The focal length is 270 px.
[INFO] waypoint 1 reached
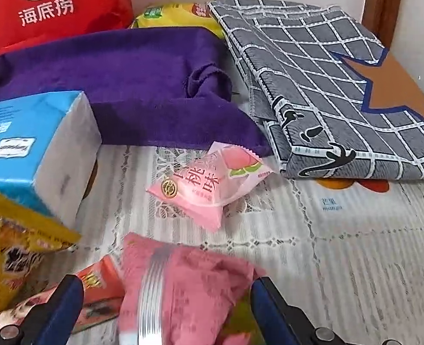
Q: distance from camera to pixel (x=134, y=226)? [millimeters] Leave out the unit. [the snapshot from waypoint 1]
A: 153
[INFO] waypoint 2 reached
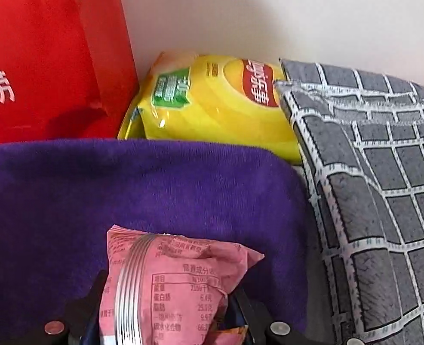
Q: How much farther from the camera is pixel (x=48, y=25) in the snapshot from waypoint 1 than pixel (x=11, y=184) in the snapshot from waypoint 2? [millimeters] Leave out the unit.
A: 117
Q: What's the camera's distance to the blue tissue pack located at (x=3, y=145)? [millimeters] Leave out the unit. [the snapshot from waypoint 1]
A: 116
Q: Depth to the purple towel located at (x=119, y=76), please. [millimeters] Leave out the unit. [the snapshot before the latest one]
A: 279
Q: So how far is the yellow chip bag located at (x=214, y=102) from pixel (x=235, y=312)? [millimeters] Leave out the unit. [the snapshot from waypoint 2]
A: 149
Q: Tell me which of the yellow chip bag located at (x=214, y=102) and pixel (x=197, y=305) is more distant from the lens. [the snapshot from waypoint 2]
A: yellow chip bag located at (x=214, y=102)
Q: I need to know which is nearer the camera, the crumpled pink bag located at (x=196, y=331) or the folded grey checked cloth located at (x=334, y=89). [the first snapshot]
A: crumpled pink bag
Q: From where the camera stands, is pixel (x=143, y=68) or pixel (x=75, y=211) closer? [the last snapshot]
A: pixel (x=75, y=211)
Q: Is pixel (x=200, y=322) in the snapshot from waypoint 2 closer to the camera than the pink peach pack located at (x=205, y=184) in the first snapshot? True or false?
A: true
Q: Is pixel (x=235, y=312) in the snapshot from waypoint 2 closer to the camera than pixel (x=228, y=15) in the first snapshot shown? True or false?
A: true
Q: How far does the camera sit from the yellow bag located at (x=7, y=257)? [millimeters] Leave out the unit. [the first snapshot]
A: 93
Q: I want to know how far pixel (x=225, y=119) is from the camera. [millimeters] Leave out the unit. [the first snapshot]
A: 191
